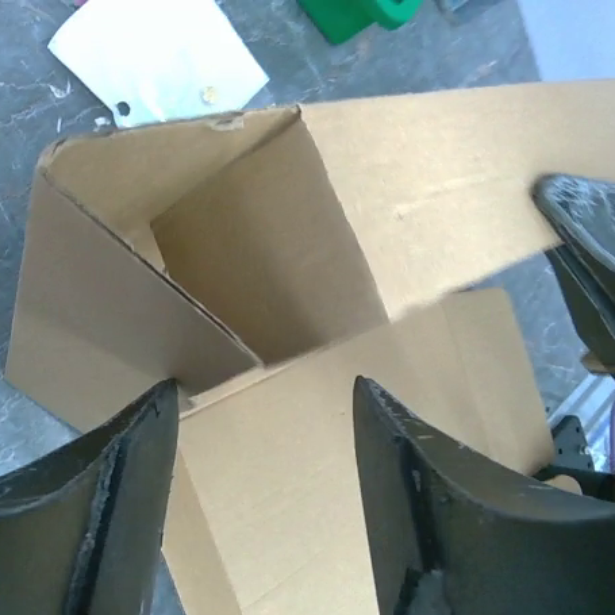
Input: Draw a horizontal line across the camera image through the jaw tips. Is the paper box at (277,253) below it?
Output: No.
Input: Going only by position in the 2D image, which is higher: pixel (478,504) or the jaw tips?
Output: In the 2D image, the jaw tips appear higher than pixel (478,504).
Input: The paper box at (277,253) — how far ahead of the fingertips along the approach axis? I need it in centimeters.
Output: 2.9 cm or so.
